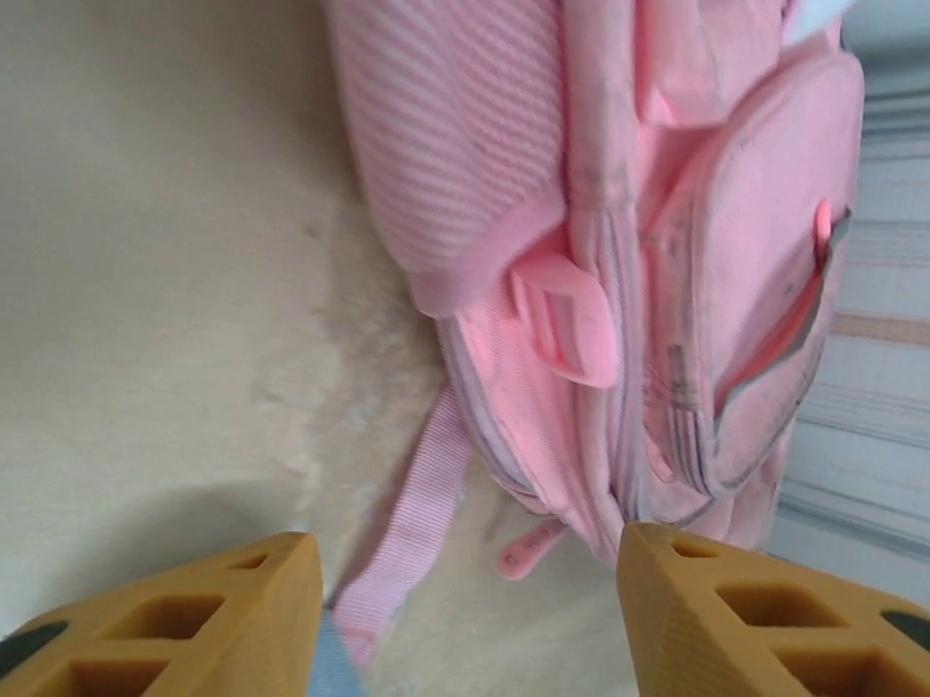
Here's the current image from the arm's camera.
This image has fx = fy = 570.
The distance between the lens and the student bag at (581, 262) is 14 cm.
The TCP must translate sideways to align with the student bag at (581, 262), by 3 cm right.
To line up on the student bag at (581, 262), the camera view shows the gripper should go up.
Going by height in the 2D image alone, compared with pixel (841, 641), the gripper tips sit higher.
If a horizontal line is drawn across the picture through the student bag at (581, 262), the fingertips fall below it.
